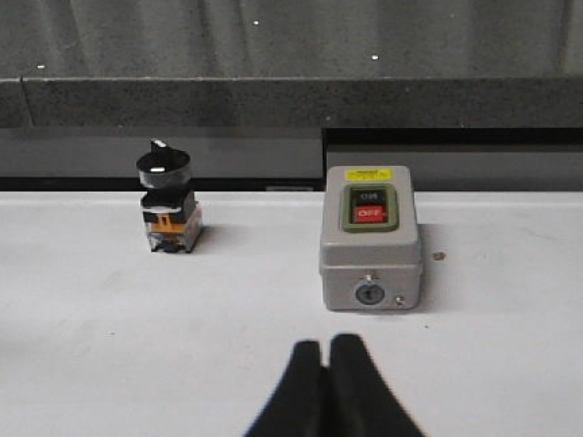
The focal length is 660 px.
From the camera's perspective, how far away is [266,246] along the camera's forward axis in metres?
0.462

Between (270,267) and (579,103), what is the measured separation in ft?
0.786

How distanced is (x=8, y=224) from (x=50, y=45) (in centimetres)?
17.2

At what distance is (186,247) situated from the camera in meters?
0.457

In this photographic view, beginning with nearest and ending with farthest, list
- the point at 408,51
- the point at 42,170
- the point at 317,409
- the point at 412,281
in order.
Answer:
the point at 317,409 → the point at 412,281 → the point at 408,51 → the point at 42,170

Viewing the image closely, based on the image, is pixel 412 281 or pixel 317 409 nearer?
pixel 317 409

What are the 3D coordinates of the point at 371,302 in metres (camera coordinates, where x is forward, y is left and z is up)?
(0.384, -0.047, -0.049)

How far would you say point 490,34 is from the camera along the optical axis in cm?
54.4

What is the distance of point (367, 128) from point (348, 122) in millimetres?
34

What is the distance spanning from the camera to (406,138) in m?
0.508

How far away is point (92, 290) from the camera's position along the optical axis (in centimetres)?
43.1

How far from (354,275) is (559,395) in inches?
4.80

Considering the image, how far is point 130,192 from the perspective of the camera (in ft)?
1.787

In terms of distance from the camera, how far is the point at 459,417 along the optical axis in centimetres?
31.9

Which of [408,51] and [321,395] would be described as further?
[408,51]

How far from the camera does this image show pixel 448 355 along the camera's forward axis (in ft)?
1.166

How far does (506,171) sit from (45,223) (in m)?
0.352

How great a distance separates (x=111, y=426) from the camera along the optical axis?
13.08 inches

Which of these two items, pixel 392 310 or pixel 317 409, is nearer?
pixel 317 409

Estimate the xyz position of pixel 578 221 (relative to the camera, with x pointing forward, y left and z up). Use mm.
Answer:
(460, -202, -2)

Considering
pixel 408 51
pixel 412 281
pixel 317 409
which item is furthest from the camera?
pixel 408 51

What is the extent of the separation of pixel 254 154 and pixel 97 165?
0.420 feet

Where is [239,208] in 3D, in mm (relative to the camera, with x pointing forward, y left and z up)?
(512, 40, 8)
